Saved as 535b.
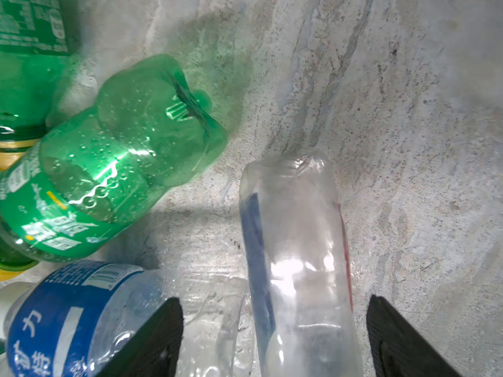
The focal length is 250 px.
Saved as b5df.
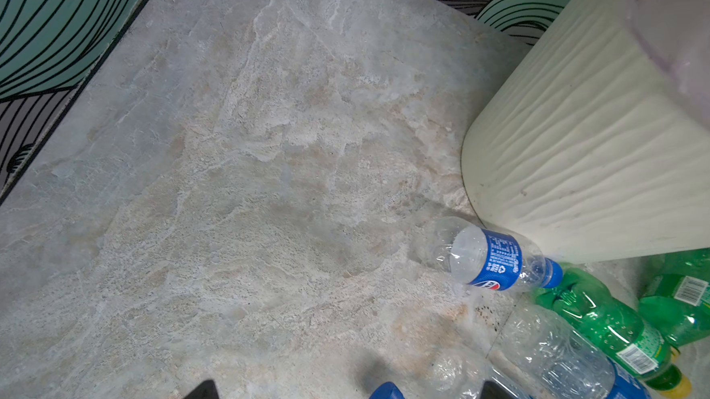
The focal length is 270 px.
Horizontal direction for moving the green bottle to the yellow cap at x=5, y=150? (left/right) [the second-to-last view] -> Left.
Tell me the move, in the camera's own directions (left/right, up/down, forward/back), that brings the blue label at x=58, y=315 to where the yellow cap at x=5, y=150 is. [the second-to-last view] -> Left: 0.048 m, up: 0.079 m, forward: 0.021 m.
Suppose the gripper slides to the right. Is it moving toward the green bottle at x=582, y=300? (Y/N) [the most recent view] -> Y.
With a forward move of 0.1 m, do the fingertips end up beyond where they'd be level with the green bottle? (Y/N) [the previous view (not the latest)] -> Y.
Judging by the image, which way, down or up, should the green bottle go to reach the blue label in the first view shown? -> Down.
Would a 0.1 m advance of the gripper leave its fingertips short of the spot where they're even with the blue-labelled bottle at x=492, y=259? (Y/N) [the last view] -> Y.
